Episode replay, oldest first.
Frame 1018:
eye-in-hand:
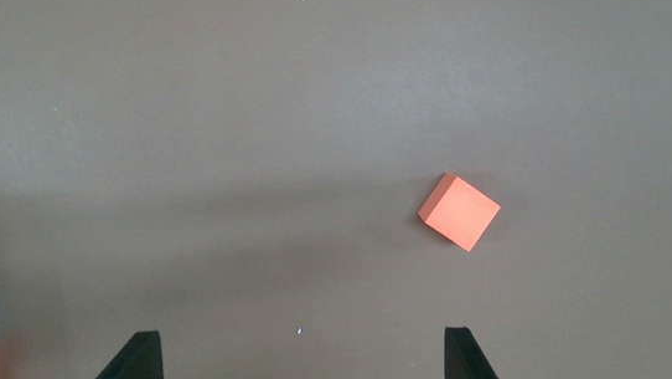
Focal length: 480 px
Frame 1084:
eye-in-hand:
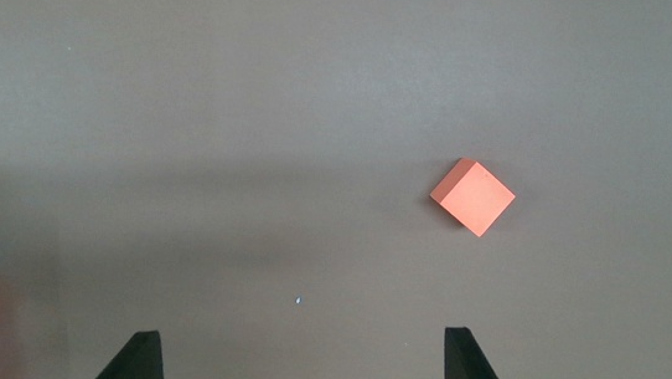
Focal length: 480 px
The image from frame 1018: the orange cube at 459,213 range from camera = 20.6 inches
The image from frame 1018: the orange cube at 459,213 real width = 2.9 inches
